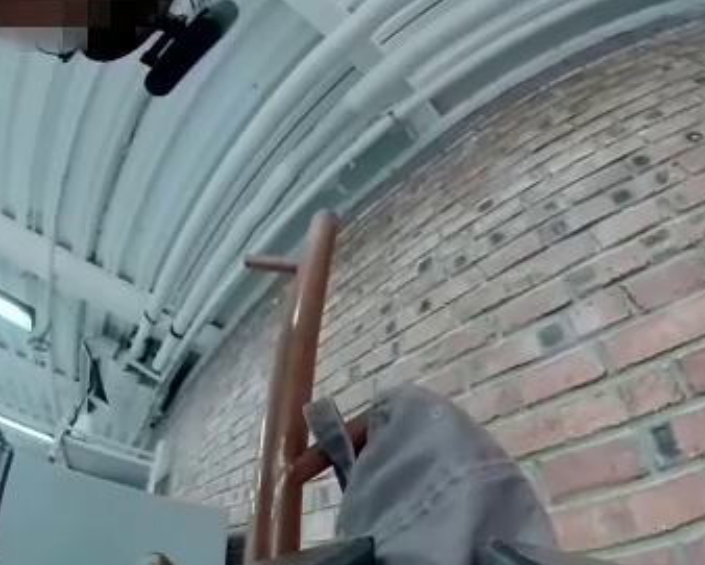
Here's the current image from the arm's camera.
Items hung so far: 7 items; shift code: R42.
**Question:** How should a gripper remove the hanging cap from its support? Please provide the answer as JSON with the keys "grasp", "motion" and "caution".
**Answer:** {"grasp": "pinch the fabric gently", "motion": "lift it clear of the peg, then draw it away", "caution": "avoid snagging the strap or tipping the stand"}

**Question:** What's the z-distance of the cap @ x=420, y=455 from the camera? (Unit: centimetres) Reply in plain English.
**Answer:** Depth: 11 cm.

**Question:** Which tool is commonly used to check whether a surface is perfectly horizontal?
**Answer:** A spirit level.

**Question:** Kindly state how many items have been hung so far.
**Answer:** So far, 7 items have been hung.

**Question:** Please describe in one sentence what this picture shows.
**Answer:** The picture shows a grey cap hanging on a brown stand with pegs, beside a brick wall and beneath a pale ceiling lined with pipes.

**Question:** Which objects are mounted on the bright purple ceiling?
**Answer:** The ceiling is whitish, not purple; pipes and lights.

